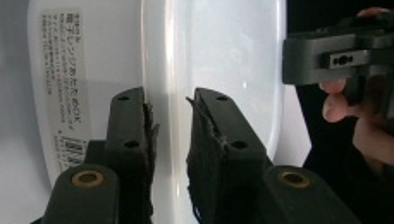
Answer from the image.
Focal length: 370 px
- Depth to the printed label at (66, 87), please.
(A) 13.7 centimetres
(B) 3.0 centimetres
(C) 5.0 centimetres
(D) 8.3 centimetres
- A
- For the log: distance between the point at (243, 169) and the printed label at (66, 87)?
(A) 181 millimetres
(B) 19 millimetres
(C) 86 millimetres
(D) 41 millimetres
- C
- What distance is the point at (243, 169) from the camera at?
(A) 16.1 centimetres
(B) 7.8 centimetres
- B
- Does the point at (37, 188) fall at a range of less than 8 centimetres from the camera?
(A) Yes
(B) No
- B
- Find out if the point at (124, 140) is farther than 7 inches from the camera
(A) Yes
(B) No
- B
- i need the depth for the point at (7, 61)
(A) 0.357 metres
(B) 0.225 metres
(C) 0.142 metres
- C
